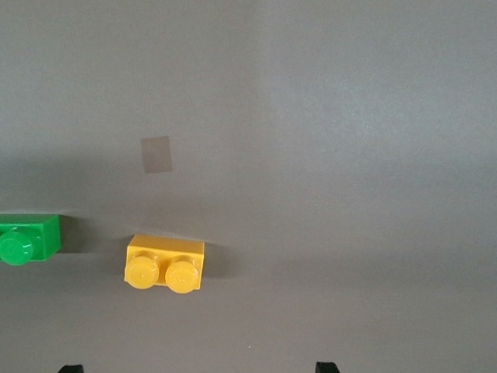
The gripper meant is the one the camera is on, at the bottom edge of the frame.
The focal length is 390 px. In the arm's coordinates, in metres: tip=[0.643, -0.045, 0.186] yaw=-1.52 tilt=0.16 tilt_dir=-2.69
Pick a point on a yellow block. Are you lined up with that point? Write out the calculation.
Yellow block: pixel (166, 261)
Where the gripper would land: (201, 255)
Gap right in the picture ≈ -0.028 m
Gap up in the picture ≈ -0.003 m
Picture right, in the arm's axes = (cos(yaw), sin(yaw)) = (cos(-1.52), sin(-1.52)) = (0.051, -0.999)
Picture up, in the arm's axes = (-sin(yaw), cos(yaw)) = (0.999, 0.051)
Move = gap right × picture right + gap up × picture up = -0.028 × (0.051, -0.999) + (-0.003) × (0.999, 0.051) = (-0.004, 0.028) m
Goal = tip + move = (0.643, -0.045) + (-0.004, 0.028) = (0.639, -0.017) m
Length of the move = √((-0.004)² + 0.028²) = 0.028 m
Lined up (within 0.02 m)? 0.028 ≥ 0.02, so no
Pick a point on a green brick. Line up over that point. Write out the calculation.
Green brick: pixel (16, 239)
Where the gripper would land: (201, 255)
Gap right in the picture ≈ -0.134 m
Gap up in the picture ≈ 0.025 m
Picture right, in the arm's axes = (cos(yaw), sin(yaw)) = (cos(-1.52), sin(-1.52)) = (0.051, -0.999)
Picture up, in the arm's axes = (-sin(yaw), cos(yaw)) = (0.999, 0.051)
Move = gap right × picture right + gap up × picture up = -0.134 × (0.051, -0.999) + 0.025 × (0.999, 0.051) = (0.018, 0.135) m
Goal = tip + move = (0.643, -0.045) + (0.018, 0.135) = (0.661, 0.090) m
Length of the move = √(0.018² + 0.135²) = 0.136 m
Lined up already (within 0.02 m)? 0.136 ≥ 0.02, so no
